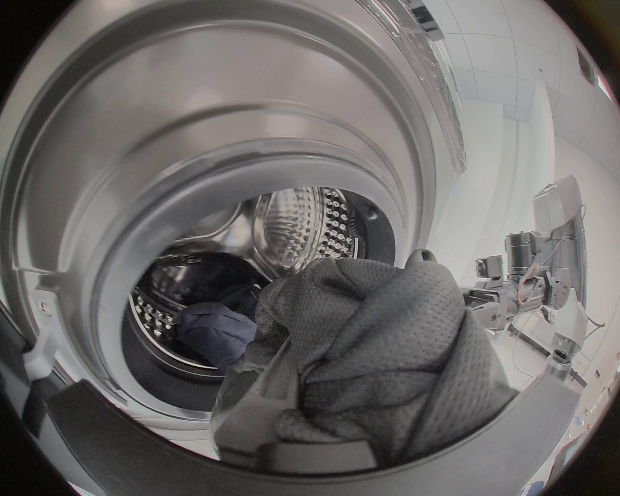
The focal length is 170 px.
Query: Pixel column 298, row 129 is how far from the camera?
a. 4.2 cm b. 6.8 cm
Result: b
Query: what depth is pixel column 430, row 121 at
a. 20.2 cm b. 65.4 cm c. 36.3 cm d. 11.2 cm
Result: d
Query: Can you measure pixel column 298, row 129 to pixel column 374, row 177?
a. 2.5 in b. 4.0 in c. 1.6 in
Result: a
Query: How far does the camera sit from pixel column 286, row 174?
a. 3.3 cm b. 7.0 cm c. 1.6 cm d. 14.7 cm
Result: b
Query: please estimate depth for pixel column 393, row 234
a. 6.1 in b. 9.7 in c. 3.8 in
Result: a
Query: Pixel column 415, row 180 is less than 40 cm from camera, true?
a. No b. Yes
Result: b
